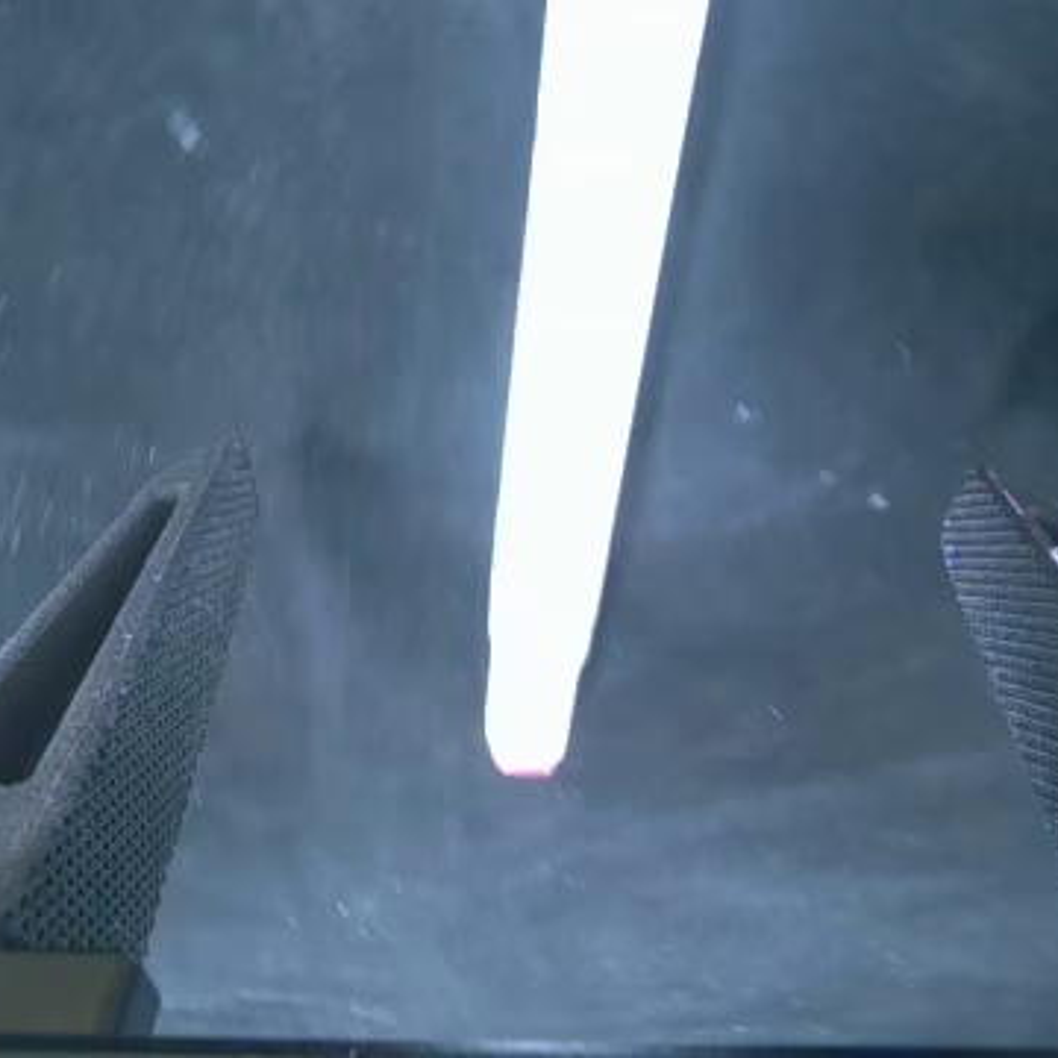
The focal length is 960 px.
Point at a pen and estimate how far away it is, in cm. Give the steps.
Pixel: (586, 383)
Edge pixels: (510, 379), (654, 393)
Size in pixels = √((654 − 510)² + (393 − 379)²) = 145 px
True size ≈ 2.0 cm
Distance from the camera = focal length × true size / size in pixels = 960 × 2.0 / 145 = 13.2 cm
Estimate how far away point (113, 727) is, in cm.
8.1
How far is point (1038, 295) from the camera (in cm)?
12.4
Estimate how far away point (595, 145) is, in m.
0.113
